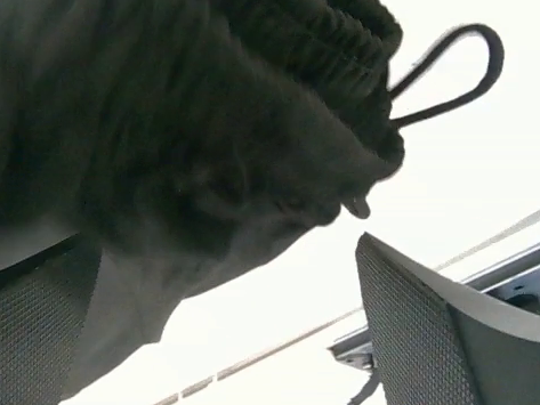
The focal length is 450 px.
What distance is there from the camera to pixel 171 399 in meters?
0.452

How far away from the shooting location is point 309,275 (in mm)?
289

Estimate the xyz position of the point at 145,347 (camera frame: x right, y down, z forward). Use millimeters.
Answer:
(-99, 116, 354)

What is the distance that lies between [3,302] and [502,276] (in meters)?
0.295

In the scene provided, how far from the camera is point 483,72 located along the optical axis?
18.3cm

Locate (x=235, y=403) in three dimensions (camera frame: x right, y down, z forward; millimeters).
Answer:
(-35, 199, 447)

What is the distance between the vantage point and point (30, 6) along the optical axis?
113 mm

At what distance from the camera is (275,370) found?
0.395 m

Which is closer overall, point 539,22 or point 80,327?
point 80,327

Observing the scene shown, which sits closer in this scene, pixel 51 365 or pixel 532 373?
pixel 532 373

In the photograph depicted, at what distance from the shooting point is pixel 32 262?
0.108 meters

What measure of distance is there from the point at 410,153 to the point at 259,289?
137 millimetres

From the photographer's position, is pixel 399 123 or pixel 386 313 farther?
pixel 399 123

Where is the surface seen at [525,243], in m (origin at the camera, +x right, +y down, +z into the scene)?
(0.159, 0.025, 0.286)

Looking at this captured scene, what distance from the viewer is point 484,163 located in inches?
8.80

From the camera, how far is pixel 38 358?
4.17 inches

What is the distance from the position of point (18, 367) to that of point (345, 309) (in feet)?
0.851

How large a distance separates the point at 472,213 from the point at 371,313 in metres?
0.145

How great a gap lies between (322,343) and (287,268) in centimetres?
11.9

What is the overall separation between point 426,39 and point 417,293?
11.0 cm

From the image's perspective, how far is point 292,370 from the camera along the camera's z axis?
15.62 inches

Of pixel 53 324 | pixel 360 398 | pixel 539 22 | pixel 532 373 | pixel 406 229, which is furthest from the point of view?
pixel 360 398

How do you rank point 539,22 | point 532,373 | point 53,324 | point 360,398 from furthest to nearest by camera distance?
1. point 360,398
2. point 539,22
3. point 53,324
4. point 532,373
